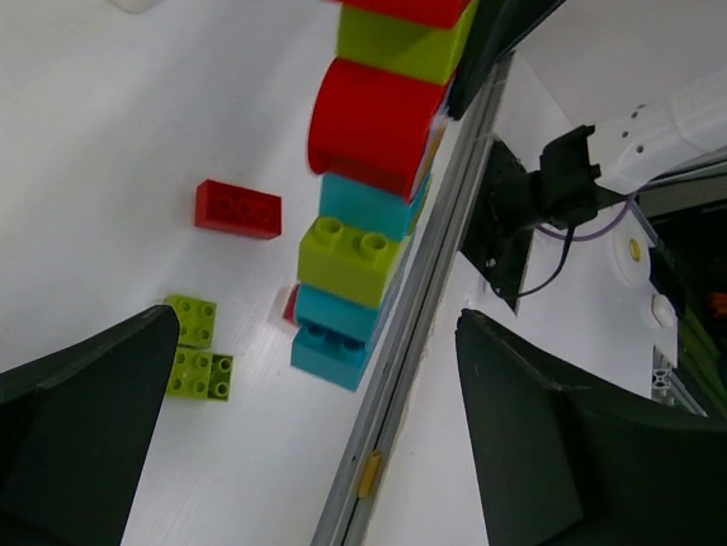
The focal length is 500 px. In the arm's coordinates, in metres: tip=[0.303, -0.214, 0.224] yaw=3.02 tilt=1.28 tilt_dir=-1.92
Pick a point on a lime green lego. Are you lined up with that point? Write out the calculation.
Lime green lego: at (349, 262)
Where the gripper would land, going straight down: (116, 376)
Error right in the picture ≈ 0.015 m
Error up in the picture ≈ 0.022 m
Picture right, in the arm's axes = (cos(yaw), sin(yaw)) = (cos(3.02), sin(3.02)) = (-0.993, 0.121)
Picture up, in the arm's axes = (-sin(yaw), cos(yaw)) = (-0.121, -0.993)
Move = error right × picture right + error up × picture up = 0.015 × (-0.993, 0.121) + 0.022 × (-0.121, -0.993) = (-0.018, -0.020) m
Goal = tip + move = (0.303, -0.214) + (-0.018, -0.020) = (0.285, -0.234) m
Distance to move = √((-0.018)² + (-0.020)²) = 0.027 m
Lined up (within 0.02 m)? 0.027 ≥ 0.02, so no
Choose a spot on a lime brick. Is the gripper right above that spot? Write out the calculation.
Lime brick: at (189, 381)
Where the gripper would land, going straight down: (116, 376)
Error right in the picture ≈ 0.040 m
Error up in the picture ≈ -0.001 m
Picture right, in the arm's axes = (cos(yaw), sin(yaw)) = (cos(3.02), sin(3.02)) = (-0.993, 0.121)
Picture up, in the arm's axes = (-sin(yaw), cos(yaw)) = (-0.121, -0.993)
Move = error right × picture right + error up × picture up = 0.040 × (-0.993, 0.121) + (-0.001) × (-0.121, -0.993) = (-0.040, 0.006) m
Goal = tip + move = (0.303, -0.214) + (-0.040, 0.006) = (0.263, -0.208) m
Distance to move = √((-0.040)² + 0.006²) = 0.040 m
Lined up (within 0.02 m)? 0.040 ≥ 0.02, so no
